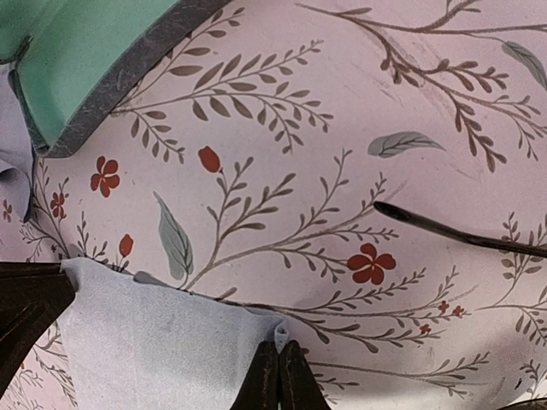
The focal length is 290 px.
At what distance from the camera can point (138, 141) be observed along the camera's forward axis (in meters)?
0.100

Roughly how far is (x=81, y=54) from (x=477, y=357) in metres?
0.209

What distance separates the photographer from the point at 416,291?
0.085 meters

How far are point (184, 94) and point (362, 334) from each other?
10.3cm

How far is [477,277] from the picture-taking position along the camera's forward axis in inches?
3.15

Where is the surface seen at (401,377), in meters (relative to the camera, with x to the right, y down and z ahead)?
(0.046, 0.064, 0.087)

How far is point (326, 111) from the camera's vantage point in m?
0.086

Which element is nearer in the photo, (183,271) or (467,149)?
(467,149)

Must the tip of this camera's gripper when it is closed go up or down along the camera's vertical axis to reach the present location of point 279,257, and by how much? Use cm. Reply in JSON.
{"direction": "up", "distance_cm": 3.5}

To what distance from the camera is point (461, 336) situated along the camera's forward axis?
0.082m

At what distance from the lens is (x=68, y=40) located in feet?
0.336

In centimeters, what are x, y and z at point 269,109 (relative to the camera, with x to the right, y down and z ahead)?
(-0.2, -3.0, 9.0)

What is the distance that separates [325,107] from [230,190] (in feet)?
0.132

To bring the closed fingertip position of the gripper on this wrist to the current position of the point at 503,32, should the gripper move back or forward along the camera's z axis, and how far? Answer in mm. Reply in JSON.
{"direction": "back", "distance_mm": 23}

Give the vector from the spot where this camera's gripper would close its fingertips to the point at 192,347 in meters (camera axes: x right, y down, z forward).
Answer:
(-0.033, 0.004, 0.008)

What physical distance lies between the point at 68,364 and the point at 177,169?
0.136m

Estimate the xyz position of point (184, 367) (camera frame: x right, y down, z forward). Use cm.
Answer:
(-3.7, 6.7, 10.3)

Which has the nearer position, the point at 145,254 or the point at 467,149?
the point at 467,149

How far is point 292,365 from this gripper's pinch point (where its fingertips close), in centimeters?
2.0

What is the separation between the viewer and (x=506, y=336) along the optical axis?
0.078 m

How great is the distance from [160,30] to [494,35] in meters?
0.118

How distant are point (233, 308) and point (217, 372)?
1.23 inches

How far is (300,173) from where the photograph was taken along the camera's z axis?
89mm

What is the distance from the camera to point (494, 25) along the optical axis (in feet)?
0.234
